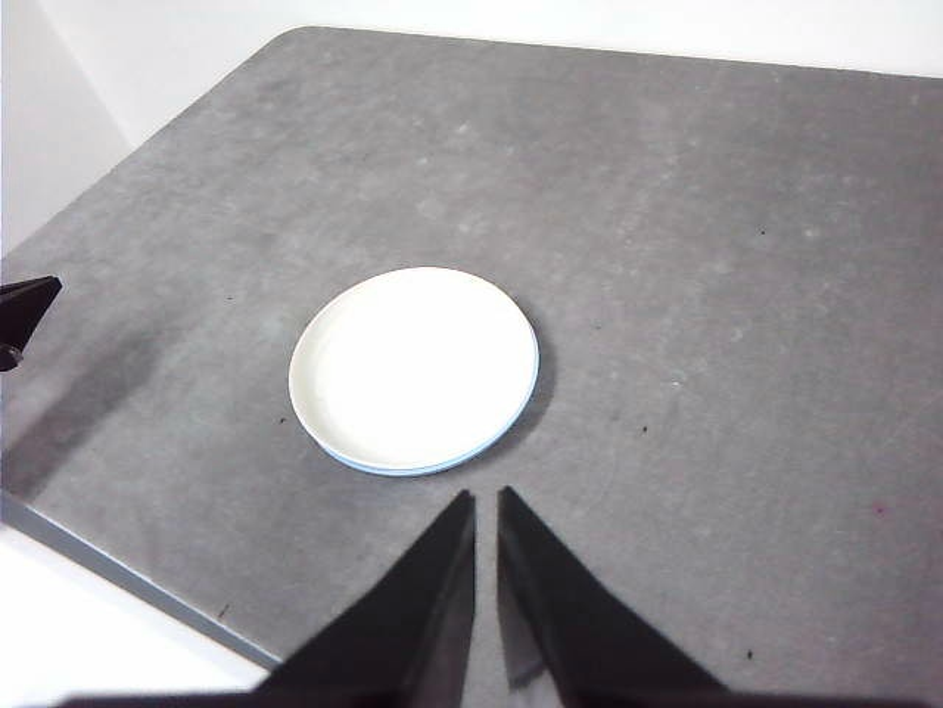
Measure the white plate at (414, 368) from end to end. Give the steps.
Real size ~ 19.7 cm
Edge pixels: (304, 426), (523, 316)
Size in the image = sqrt((523 - 304)**2 + (426 - 316)**2) = 245 px
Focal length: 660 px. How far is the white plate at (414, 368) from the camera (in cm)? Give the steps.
Depth = focal length * real size / size in the image = 660 * 19.7 / 245 = 53.1 cm
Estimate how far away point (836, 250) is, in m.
0.58
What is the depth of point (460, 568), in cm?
9.4
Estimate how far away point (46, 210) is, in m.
1.37
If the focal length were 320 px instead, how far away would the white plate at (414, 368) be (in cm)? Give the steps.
Depth = focal length * real size / size in the image = 320 * 19.7 / 245 = 25.7 cm
